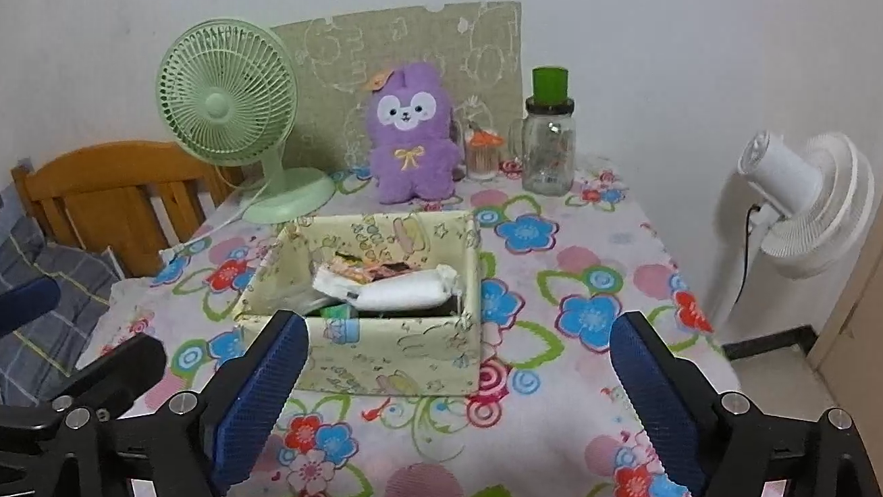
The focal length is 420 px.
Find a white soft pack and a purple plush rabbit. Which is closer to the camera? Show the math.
White soft pack: pixel (404, 291), depth ≈ 32.1 cm
Purple plush rabbit: pixel (411, 146), depth ≈ 61.1 cm
Comparison: 32.1 < 61.1
Closer to the camera: white soft pack
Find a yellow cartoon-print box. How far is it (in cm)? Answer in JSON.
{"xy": [394, 365], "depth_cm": 30.4}
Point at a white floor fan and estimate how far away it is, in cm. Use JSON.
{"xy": [799, 200], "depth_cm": 54.6}
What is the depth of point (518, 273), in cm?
47.3
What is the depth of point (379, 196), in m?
0.639
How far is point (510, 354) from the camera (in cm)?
36.9
